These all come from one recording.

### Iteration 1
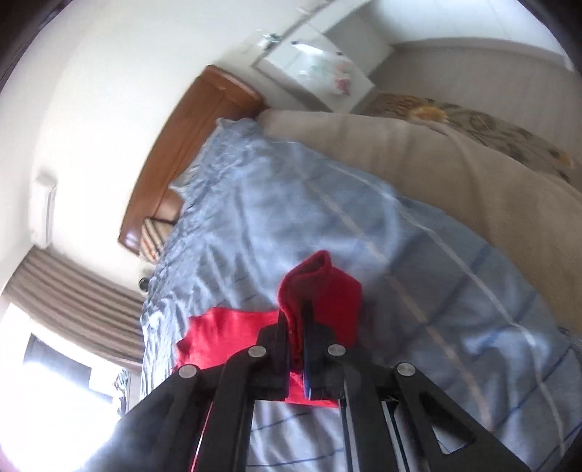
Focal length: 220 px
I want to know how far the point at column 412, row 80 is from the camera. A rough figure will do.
Around 107 cm
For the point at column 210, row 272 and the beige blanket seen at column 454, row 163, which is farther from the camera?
The point at column 210, row 272
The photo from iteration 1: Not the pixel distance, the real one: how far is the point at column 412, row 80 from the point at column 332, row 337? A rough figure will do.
Around 177 cm
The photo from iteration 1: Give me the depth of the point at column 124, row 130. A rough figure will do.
Around 124 cm

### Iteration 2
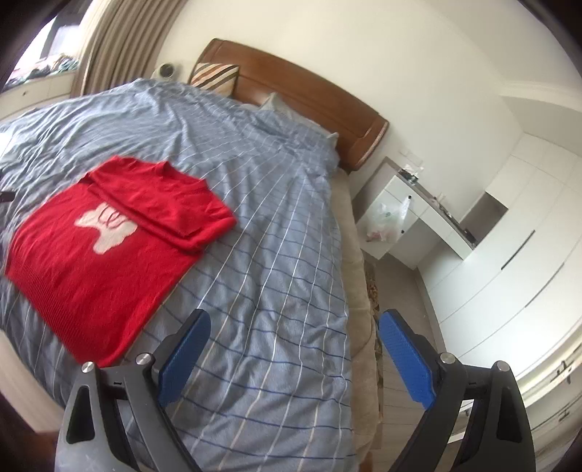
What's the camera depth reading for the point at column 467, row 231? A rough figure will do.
Around 196 cm
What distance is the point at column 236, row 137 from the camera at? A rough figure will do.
Around 101 cm
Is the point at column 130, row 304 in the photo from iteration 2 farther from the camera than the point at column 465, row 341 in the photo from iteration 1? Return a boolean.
True
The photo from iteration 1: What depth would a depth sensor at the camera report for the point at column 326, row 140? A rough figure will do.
Around 48 cm
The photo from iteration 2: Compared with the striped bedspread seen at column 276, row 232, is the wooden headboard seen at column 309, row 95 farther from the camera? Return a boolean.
True
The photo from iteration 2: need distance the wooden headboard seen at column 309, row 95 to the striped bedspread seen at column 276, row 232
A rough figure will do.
Around 156 cm
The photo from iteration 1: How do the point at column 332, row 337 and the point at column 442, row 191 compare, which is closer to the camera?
The point at column 332, row 337
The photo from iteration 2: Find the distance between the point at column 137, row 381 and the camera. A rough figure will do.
Around 5 cm
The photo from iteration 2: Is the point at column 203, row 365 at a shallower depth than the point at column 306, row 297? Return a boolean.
True
